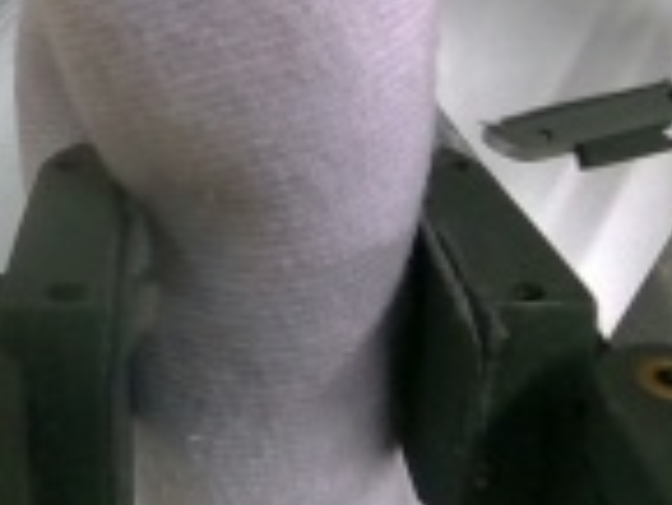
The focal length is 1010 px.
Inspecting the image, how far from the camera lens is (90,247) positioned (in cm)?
7.9

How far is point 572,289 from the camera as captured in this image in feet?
0.269

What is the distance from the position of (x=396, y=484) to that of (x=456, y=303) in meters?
0.025

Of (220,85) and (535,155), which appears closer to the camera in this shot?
(220,85)

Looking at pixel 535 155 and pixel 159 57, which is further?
pixel 535 155

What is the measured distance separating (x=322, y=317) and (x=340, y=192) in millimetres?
12

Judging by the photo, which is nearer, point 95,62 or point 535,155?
point 95,62

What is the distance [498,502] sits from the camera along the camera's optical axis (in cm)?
8.5

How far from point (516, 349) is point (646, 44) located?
284 millimetres

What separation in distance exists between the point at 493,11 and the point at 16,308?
246mm

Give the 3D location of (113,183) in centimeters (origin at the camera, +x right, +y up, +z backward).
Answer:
(-2.0, 0.6, -8.9)

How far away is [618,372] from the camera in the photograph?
7.5 cm

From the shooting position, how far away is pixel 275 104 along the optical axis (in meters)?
0.079

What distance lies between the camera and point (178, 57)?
77 millimetres

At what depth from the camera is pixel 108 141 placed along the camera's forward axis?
86 mm

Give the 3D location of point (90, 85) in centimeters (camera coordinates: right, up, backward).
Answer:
(-2.1, 1.4, -8.2)

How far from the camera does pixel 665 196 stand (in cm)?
33.9

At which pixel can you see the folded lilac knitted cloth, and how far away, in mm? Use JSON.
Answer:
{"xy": [252, 67], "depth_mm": 78}
